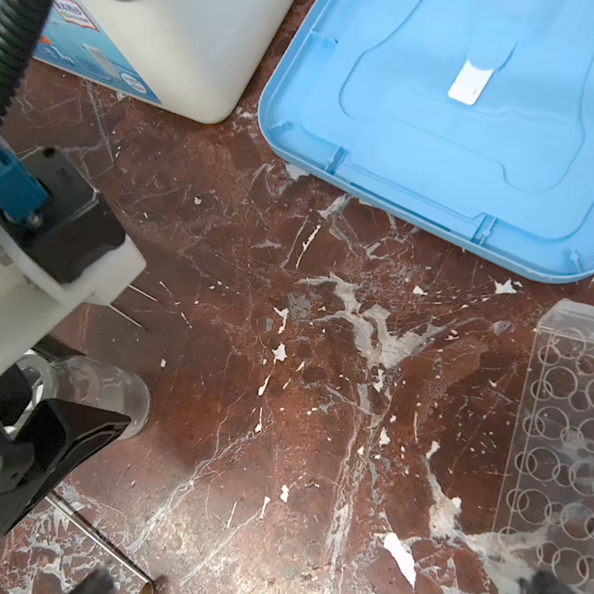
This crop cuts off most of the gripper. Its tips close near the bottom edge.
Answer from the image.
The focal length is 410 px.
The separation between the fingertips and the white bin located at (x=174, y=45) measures 275 mm.
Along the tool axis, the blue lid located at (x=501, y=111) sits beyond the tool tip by 235 mm.
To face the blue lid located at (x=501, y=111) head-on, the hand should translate 123 mm right and 100 mm up.
